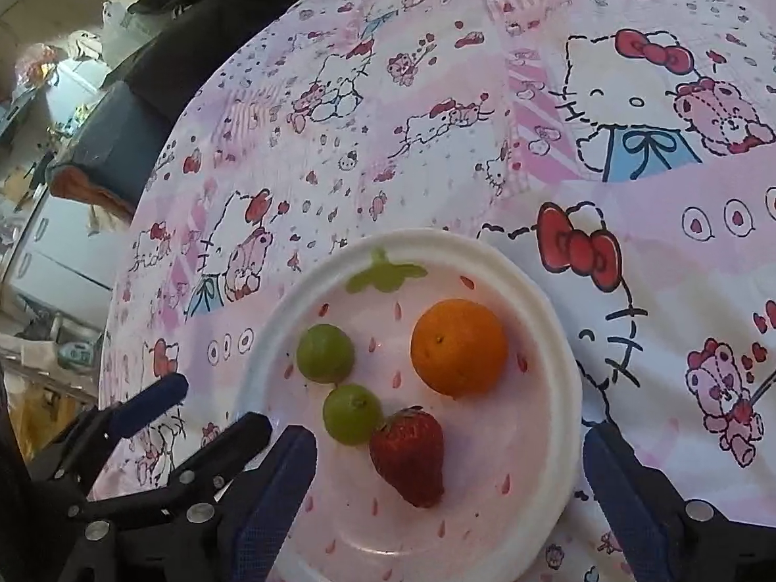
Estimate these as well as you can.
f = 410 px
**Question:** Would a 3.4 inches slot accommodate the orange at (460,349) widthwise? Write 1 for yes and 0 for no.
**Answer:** 1

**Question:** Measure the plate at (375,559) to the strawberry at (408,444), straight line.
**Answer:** 2.7 inches

